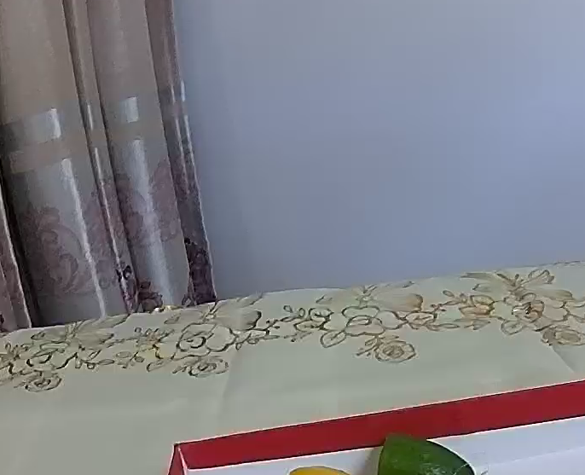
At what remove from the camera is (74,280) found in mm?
819

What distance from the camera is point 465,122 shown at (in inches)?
40.80

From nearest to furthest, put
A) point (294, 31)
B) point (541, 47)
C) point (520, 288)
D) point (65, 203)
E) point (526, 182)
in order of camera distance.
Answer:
point (520, 288) → point (65, 203) → point (541, 47) → point (526, 182) → point (294, 31)

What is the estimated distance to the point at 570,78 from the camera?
94.1cm

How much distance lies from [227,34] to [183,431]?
3.149 feet

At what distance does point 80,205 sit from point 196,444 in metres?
0.609

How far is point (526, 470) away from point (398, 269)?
897 millimetres

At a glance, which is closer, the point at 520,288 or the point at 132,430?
the point at 132,430

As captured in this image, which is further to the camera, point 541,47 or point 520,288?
point 541,47

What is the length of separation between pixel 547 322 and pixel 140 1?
86.6cm

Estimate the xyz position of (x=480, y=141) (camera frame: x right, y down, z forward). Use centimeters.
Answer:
(30.9, -16.9, 103.5)

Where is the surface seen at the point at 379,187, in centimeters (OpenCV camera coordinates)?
(15.3, -9.1, 112.8)

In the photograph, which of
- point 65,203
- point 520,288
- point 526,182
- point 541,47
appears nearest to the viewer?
point 520,288

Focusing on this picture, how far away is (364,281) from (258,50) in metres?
0.474

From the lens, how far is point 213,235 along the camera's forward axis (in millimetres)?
1280

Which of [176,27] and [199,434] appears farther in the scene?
[176,27]

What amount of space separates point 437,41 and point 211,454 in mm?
901

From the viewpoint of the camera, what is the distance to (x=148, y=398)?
379 millimetres

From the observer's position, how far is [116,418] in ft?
1.184

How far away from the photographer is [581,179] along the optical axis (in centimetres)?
98.1

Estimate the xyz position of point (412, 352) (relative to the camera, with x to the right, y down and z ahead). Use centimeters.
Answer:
(7.5, 7.2, 39.3)

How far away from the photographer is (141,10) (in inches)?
39.82

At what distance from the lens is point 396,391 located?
1.155 ft
